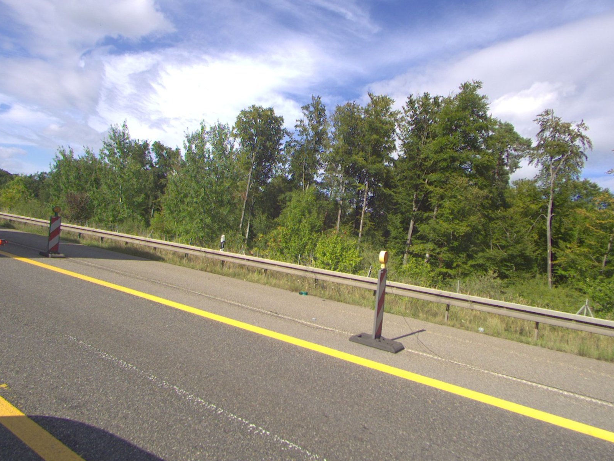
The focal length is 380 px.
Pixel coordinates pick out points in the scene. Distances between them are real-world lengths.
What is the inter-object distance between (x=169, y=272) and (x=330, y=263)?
10732mm

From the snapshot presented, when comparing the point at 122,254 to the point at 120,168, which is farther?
the point at 120,168

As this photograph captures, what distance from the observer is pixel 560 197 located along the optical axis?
144ft

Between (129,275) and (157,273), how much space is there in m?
1.17

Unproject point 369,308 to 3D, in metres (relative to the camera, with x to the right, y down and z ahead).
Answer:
(1.62, 1.94, 9.76)

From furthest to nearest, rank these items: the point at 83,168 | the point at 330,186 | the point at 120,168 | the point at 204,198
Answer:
the point at 330,186 > the point at 83,168 > the point at 120,168 > the point at 204,198

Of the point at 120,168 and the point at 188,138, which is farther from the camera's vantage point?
the point at 120,168

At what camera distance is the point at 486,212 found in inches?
1816

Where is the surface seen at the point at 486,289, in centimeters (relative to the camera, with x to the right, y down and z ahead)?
(866, 273, 1803)

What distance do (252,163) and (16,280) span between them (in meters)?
66.3

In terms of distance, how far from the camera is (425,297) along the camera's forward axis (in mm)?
9532

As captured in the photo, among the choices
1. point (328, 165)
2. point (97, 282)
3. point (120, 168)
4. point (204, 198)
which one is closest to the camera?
point (97, 282)

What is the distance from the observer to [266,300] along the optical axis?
8.85 metres

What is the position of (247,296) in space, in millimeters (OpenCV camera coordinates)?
(-1425, 1526, 9054)

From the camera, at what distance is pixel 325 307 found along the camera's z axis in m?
8.94

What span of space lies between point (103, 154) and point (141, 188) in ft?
15.5

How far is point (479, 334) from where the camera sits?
810cm

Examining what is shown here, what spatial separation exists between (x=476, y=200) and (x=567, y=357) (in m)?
31.6

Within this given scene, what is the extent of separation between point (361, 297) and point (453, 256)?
1101 inches

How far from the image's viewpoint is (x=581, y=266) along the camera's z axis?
3060 cm

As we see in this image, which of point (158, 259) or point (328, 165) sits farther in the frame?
point (328, 165)

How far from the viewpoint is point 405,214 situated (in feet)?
179

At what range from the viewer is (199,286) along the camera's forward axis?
31.8 ft
